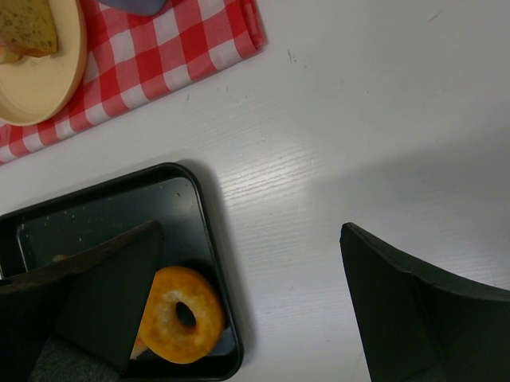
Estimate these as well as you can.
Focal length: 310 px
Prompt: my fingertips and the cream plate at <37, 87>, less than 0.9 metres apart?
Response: Yes.

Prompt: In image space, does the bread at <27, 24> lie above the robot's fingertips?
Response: Yes.

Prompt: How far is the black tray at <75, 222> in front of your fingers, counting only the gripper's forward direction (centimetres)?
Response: 14.4 centimetres.

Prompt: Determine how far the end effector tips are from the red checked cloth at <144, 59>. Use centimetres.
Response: 27.0 centimetres away.

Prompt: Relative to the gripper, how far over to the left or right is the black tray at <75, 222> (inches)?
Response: Something like 9.4 inches left.

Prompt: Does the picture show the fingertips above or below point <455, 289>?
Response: The fingertips appear above point <455, 289> in the picture.

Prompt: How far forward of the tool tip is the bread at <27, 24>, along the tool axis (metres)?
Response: About 0.282 metres.

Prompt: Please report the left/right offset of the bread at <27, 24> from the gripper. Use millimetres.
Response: 260 millimetres left to line up with the bread at <27, 24>.

